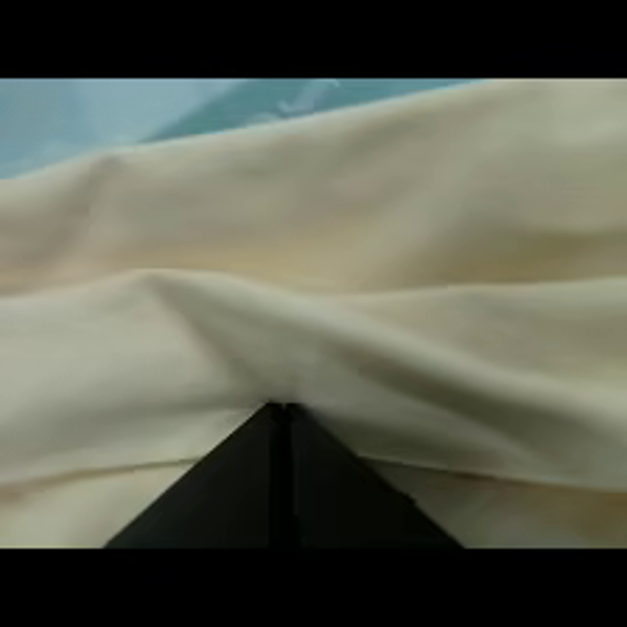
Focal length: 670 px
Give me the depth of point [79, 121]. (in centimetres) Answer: 22.4 centimetres
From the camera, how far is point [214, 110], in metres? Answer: 0.251 metres
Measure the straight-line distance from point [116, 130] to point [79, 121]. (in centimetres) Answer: 1.3 centimetres
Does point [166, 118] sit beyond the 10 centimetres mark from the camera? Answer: Yes
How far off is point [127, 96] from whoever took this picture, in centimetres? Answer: 23.4 centimetres
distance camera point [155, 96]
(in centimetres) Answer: 23.9 centimetres
